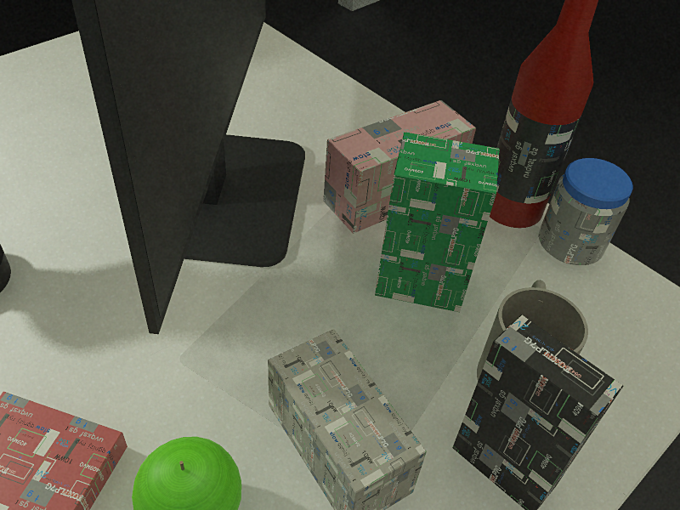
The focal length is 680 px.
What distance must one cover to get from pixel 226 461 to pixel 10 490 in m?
0.173

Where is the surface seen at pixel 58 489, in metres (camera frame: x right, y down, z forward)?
(-0.222, 0.184, 0.534)

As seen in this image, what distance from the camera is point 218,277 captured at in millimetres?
730

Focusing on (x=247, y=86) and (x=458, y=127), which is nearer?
(x=458, y=127)

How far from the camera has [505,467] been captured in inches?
22.17

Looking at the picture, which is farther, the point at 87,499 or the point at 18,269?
the point at 18,269

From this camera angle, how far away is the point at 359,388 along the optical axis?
0.558 metres

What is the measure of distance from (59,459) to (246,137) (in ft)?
1.559

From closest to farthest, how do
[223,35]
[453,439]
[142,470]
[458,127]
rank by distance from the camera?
[142,470] < [453,439] < [223,35] < [458,127]

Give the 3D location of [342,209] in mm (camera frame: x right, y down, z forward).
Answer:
(2, -53, 789)

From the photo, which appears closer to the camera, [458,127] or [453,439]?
[453,439]

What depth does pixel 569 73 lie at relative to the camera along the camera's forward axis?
671mm

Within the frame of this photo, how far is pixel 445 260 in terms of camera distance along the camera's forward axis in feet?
2.187

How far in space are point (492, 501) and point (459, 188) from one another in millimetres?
272

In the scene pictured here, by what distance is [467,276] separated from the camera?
0.676 meters

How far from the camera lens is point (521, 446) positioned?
53.2 centimetres

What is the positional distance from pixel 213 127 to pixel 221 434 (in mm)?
301

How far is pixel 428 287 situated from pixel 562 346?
0.222 meters

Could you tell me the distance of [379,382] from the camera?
0.651m

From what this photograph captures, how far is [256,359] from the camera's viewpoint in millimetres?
661

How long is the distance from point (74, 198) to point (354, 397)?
448mm

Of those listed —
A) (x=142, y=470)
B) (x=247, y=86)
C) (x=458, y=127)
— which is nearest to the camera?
(x=142, y=470)

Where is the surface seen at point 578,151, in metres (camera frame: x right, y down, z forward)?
(0.698, -0.302, 1.983)
